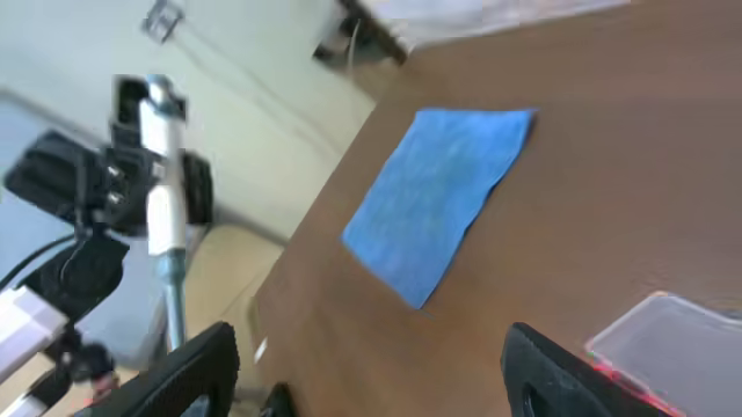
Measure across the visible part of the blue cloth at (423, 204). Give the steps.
True size ≈ 30.9 cm
Opposite edges: (378, 277), (481, 111)
Apparent size = √((481 - 378)² + (277 - 111)²) = 195 px
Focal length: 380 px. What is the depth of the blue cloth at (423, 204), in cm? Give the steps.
Distance = focal length × true size / apparent size = 380 × 30.9 / 195 = 60.2 cm
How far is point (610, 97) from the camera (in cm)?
43.1
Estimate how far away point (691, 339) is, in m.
0.269
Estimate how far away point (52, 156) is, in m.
0.339
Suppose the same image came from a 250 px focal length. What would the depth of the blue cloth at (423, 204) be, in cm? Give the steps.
Distance = focal length × true size / apparent size = 250 × 30.9 / 195 = 39.6 cm
